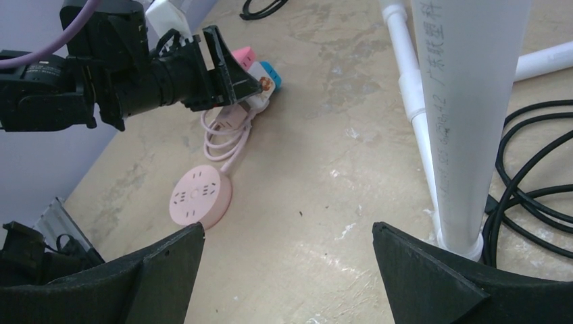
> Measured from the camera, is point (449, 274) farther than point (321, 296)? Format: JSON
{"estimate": false}
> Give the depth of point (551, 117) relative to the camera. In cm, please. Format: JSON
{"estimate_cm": 29.0}
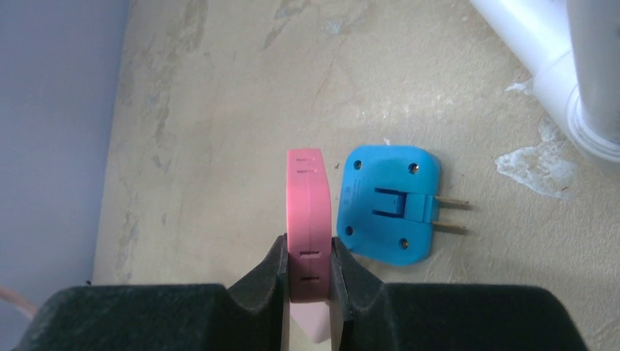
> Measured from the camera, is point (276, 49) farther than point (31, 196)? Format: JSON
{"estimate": false}
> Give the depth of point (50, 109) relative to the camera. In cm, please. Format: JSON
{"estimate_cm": 61.2}
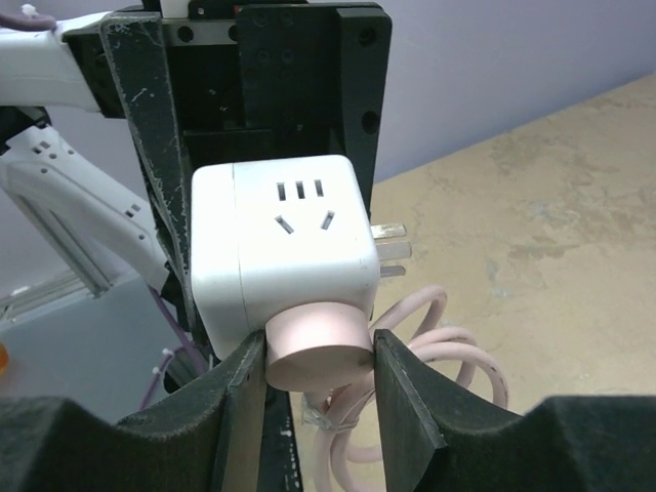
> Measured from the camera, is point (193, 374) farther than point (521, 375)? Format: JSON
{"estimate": true}
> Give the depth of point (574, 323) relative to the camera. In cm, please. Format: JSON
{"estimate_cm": 41.9}
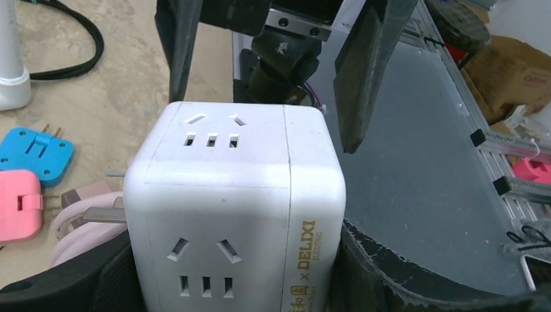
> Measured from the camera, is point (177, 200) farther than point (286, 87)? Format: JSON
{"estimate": false}
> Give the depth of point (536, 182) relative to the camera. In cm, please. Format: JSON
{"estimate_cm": 72.0}
